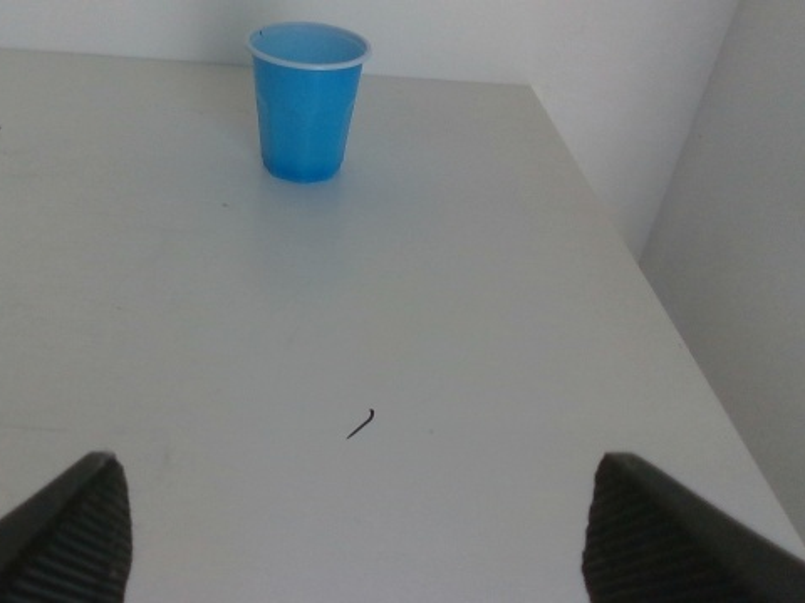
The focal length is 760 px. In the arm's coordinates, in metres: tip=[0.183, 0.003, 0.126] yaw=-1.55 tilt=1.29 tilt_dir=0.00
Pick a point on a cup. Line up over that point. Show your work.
Cup: pixel (296, 149)
Where the gripper would land: below the image
Gap right in the image ≈ -0.018 m
Gap up in the image ≈ 0.348 m
Image right, in the arm's axes = (cos(yaw), sin(yaw)) = (cos(-1.55), sin(-1.55)) = (0.021, -1.000)
Image up, in the arm's axes = (-sin(yaw), cos(yaw)) = (1.000, 0.021)
Move = gap right * image right + gap up * image up = -0.018 * (0.021, -1.000) + 0.348 * (1.000, 0.021) = (0.348, 0.025) m
Goal = tip + move = (0.183, 0.003) + (0.348, 0.025) = (0.531, 0.028) m
Length of the move = sqrt(0.348^2 + 0.025^2) = 0.349 m
Lined up to begin with (within 0.02 m)? 0.349 >= 0.02, so no
